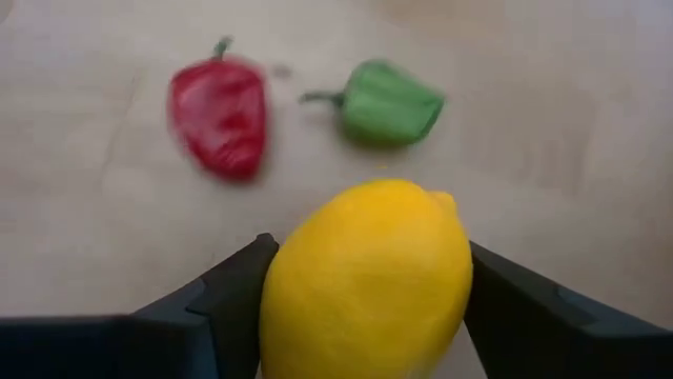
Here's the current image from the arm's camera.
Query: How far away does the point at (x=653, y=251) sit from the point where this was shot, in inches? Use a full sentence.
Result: Along the camera's viewing axis, the point at (x=653, y=251) is 5.2 inches out.
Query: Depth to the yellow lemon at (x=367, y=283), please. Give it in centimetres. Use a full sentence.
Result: Seen from the camera, the yellow lemon at (x=367, y=283) lies at a depth of 7.5 centimetres.
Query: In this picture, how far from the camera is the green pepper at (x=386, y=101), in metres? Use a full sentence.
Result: The green pepper at (x=386, y=101) has a depth from the camera of 0.103 metres.
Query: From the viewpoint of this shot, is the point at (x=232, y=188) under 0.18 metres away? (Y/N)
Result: Y.
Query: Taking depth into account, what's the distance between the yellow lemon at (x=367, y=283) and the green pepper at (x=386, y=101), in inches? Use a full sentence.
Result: From the yellow lemon at (x=367, y=283) to the green pepper at (x=386, y=101) it is 2.2 inches.
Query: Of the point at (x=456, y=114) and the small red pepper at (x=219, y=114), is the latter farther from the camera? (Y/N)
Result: N.
